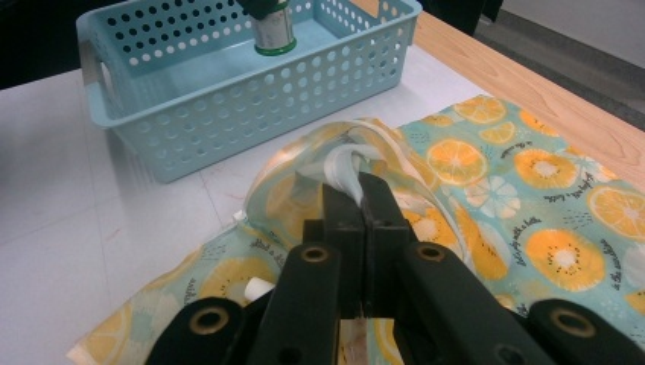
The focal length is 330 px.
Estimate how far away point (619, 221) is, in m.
0.231
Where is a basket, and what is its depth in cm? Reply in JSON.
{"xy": [195, 98], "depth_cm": 24.7}
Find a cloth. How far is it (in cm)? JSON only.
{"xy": [504, 195], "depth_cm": 26.3}
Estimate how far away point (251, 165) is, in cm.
30.7
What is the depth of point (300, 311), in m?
0.057
